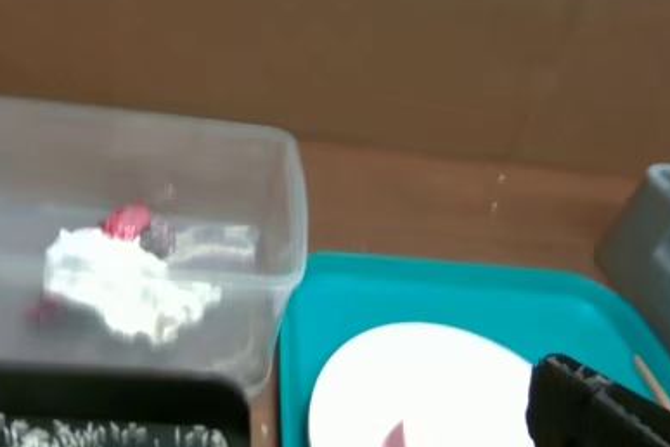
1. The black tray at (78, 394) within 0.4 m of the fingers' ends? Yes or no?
yes
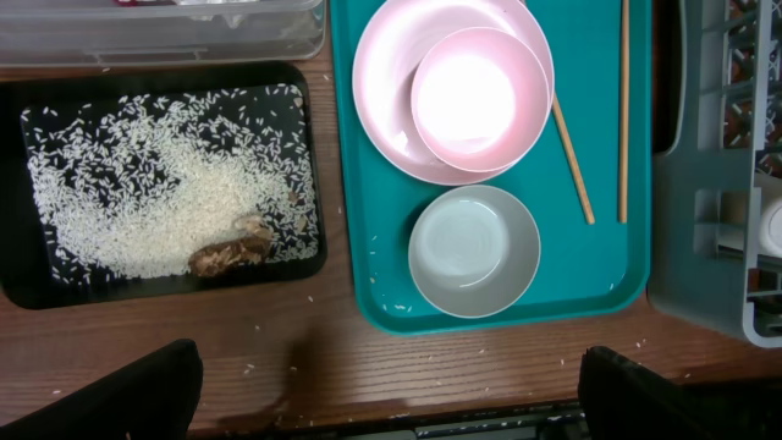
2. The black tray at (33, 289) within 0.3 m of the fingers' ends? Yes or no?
no
